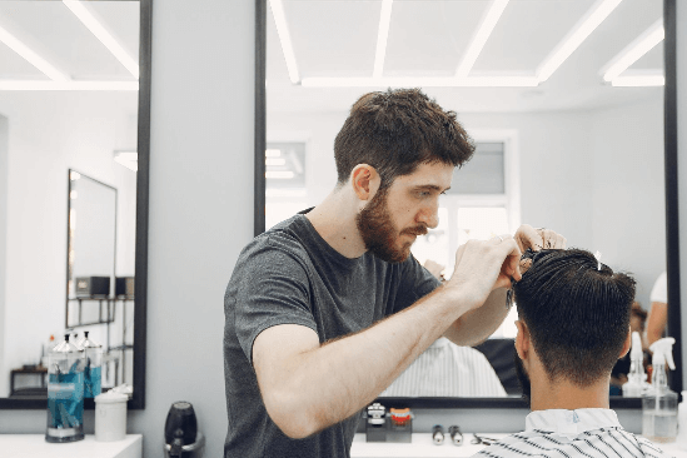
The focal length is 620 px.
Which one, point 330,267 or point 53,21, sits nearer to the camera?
point 330,267

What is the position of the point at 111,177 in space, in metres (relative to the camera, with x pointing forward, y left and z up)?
(2.23, 0.82, 0.18)

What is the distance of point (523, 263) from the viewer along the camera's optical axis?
49.5 inches

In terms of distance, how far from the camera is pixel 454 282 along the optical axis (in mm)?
1067

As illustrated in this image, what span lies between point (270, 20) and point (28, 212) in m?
1.10

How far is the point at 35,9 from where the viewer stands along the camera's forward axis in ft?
7.52

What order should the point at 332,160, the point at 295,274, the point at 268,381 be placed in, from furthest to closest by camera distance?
the point at 332,160 → the point at 295,274 → the point at 268,381

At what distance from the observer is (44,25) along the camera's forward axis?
90.3 inches

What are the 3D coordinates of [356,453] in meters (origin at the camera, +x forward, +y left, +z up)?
(1.95, -0.04, -0.71)

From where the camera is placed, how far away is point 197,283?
222 centimetres

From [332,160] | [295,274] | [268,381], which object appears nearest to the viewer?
[268,381]

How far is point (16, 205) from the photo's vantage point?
223cm

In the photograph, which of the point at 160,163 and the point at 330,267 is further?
the point at 160,163

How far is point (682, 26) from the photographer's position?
7.43ft

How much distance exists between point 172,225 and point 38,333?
59 cm

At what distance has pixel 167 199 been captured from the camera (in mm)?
2242

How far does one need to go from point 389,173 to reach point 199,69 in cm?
127

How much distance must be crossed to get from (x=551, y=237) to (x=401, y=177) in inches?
16.3

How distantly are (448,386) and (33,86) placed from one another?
1845 millimetres

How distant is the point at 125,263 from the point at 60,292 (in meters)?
0.25

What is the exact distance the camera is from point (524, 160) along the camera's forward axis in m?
2.20

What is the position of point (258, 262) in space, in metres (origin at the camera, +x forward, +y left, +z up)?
(1.15, 0.16, -0.06)
